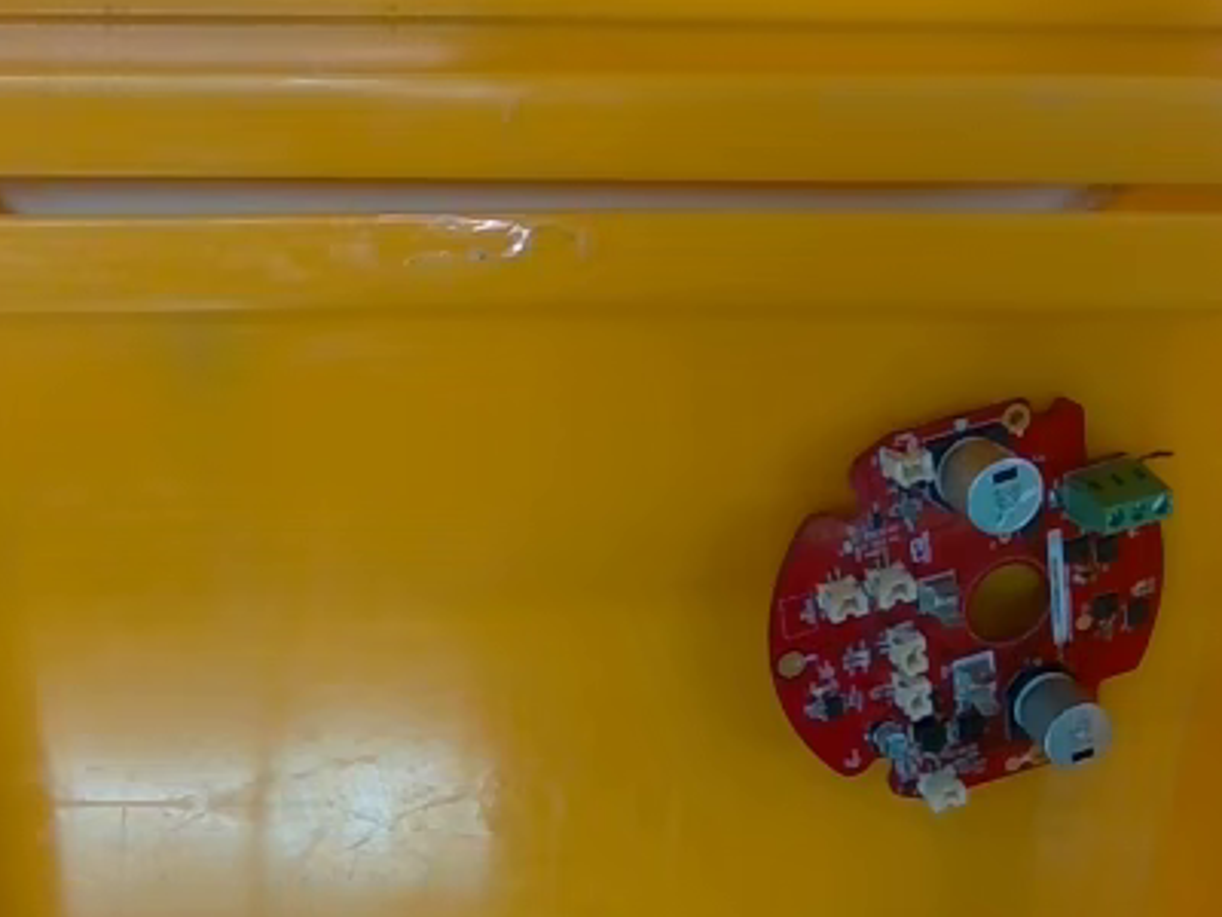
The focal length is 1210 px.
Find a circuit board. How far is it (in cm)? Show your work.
Position in the image: (896, 628)
Edges: (788, 714), (1077, 524)
Span in pixels = √((1077 − 788)² + (714 − 524)²) = 346 px
True span ≈ 7.4 cm
Depth = focal length × true span ÷ span in pixels = 1210 × 7.4 ÷ 346 = 25.9 cm
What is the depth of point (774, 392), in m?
0.251
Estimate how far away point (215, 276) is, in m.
0.178
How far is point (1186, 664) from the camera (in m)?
0.276
